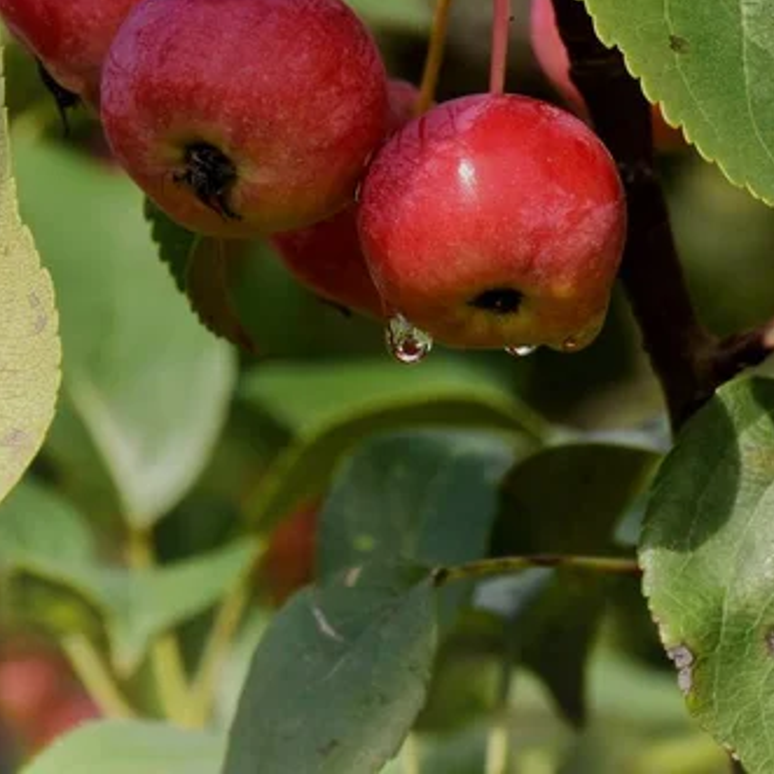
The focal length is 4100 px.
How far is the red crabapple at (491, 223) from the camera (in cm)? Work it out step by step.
Edges: (357, 223), (626, 223)
True size: about 2.4 cm
Size in the image = 626 - 357 = 269 px
Distance from the camera = focal length * true size / size in the image = 4100 * 2.4 / 269 = 36.6 cm
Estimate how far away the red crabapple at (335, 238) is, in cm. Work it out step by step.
Edges: (395, 78), (356, 313)
True size: about 2.3 cm
Size in the image = sqrt((395 - 356)^2 + (313 - 78)^2) = 238 px
Distance from the camera = focal length * true size / size in the image = 4100 * 2.3 / 238 = 39.6 cm
